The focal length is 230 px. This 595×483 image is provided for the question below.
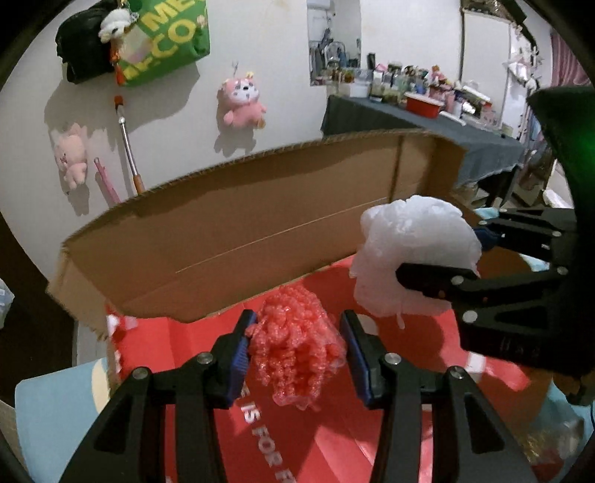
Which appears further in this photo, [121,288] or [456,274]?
[121,288]

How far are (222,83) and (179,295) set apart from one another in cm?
90.0

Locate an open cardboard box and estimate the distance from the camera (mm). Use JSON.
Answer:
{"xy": [238, 230], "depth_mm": 161}

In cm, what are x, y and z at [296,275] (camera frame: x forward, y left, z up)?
(22.9, 0.1, -1.8)

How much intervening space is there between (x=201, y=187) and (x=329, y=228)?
11.9 centimetres

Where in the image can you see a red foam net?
(293,349)

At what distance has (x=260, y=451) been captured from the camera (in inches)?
4.81

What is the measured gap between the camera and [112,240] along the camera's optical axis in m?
0.11

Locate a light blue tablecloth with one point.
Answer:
(55, 408)

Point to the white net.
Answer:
(413,256)

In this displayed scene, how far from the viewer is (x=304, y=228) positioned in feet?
0.62

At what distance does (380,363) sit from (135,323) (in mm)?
191

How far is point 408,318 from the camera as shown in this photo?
192 millimetres

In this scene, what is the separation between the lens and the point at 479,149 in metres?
0.55

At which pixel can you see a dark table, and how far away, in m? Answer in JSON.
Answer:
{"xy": [427, 123], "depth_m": 0.597}

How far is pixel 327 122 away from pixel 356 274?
106.8cm

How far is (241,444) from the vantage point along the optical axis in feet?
0.41

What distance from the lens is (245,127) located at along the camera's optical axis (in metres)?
0.85

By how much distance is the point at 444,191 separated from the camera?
8.24 inches

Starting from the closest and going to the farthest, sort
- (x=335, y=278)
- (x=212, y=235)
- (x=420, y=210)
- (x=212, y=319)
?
(x=420, y=210), (x=212, y=235), (x=212, y=319), (x=335, y=278)

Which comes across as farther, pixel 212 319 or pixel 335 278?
pixel 335 278

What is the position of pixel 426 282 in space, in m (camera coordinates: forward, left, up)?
(0.113, -0.072, -0.013)
